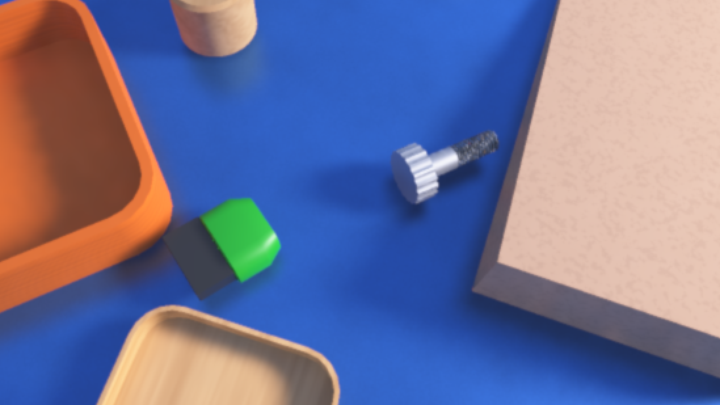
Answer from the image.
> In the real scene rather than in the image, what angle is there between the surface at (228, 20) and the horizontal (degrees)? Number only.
90
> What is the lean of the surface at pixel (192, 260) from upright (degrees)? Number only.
90
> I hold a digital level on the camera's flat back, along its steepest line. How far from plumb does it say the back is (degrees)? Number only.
64
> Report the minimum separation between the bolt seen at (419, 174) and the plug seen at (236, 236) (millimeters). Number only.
47
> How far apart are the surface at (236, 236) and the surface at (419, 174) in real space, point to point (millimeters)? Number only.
61
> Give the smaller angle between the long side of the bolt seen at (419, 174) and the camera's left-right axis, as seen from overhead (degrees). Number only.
27
